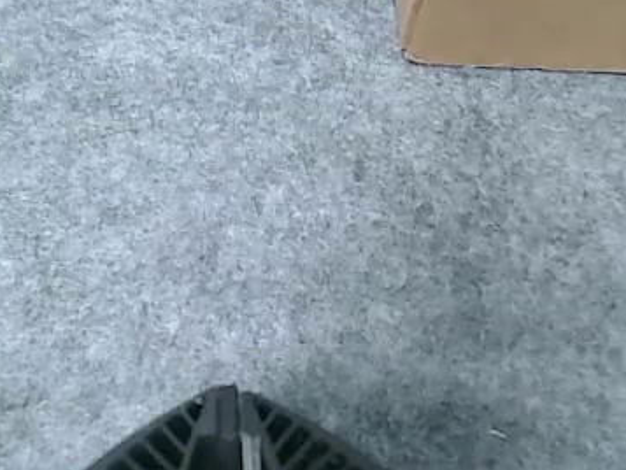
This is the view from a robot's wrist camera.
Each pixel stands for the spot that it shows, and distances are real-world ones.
**What distance separates the point at (372,185) from the point at (55,167)?**
around 3.1 inches

**How distant is the point at (64,97) from the point at (32,425)?**
around 3.3 inches

**What's the distance to the point at (593,199) from the camera position?**
around 8.2 inches

**Is the point at (32,425) in excess of 3.7 inches from the lens? Reply YES or NO.**
YES

**I want to know how far the point at (593,199) is from the point at (311,127).**
around 2.9 inches

